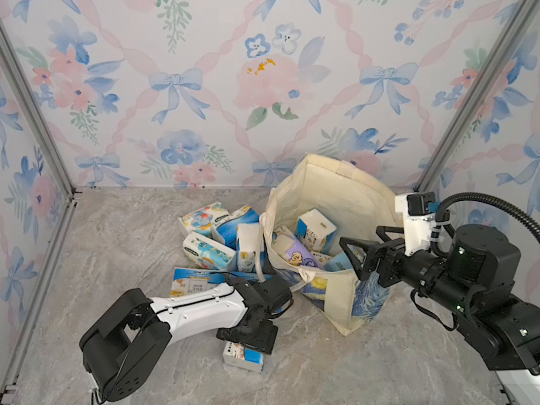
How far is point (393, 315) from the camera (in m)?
0.952
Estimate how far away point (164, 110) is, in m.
1.048
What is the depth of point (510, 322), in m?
0.435
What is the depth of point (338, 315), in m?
0.858
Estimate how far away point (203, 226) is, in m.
1.067
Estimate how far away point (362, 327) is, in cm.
93.2
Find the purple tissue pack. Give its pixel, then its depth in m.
(300, 255), 0.819 m
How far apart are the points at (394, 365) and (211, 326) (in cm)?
54.2
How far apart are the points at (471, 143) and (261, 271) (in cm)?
71.1
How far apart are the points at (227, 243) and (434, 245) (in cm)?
55.8
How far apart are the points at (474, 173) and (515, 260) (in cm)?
72.5
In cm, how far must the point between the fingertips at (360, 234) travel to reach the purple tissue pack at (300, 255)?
19.3
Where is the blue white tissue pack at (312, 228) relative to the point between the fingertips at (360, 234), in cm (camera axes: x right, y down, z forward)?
-0.5, -1.0, 33.1
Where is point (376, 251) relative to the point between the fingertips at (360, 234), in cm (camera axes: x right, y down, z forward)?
-1.5, 2.4, -10.3
